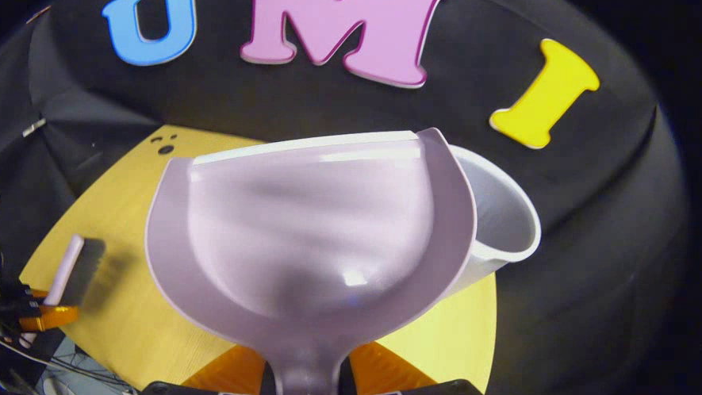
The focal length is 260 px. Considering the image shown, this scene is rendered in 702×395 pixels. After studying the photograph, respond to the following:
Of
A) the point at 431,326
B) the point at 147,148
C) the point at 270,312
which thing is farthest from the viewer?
the point at 147,148

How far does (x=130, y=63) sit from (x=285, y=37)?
1.472 feet

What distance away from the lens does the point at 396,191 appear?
0.173m

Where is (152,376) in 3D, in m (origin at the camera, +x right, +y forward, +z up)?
(-0.268, 0.184, -0.286)

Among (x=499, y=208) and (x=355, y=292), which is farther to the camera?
(x=499, y=208)

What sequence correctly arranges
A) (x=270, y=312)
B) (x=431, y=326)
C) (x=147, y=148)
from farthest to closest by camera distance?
(x=147, y=148) > (x=431, y=326) > (x=270, y=312)

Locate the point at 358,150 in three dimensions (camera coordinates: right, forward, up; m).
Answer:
(0.006, 0.175, 0.037)

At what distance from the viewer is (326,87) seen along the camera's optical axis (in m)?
0.466

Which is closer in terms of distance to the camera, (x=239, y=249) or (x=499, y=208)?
(x=239, y=249)

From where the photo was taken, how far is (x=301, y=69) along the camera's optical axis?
43.3 cm

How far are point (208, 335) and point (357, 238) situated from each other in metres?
0.299

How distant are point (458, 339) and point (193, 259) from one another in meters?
0.426

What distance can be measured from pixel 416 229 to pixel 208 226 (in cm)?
14.4

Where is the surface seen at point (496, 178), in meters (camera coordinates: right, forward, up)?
(0.236, 0.359, 0.040)

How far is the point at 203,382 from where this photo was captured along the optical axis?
6.3 cm

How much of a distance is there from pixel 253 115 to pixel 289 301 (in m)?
0.547

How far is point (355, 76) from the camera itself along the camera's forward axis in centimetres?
43.4

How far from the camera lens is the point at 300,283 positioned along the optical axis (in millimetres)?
147

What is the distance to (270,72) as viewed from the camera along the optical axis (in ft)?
1.459

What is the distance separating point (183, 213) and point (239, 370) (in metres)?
0.126

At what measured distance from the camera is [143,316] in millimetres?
250

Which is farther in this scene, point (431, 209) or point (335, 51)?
point (335, 51)

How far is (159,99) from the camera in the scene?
51.3 cm
